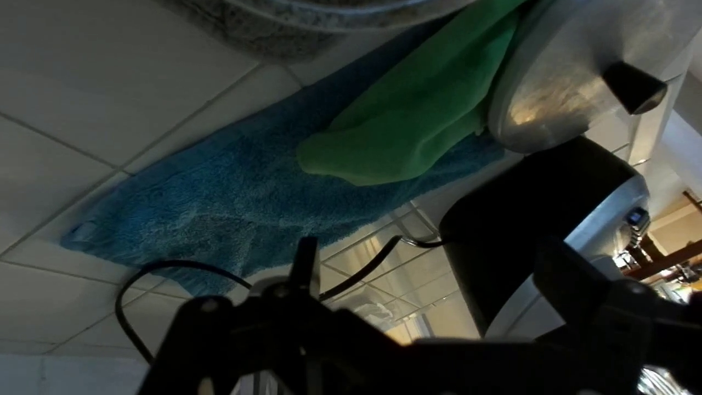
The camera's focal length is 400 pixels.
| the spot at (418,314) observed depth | 699 millimeters |
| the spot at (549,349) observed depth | 93 millimeters |
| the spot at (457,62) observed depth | 212 millimeters |
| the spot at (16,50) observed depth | 161 millimeters |
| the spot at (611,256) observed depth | 357 millimeters |
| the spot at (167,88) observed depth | 196 millimeters |
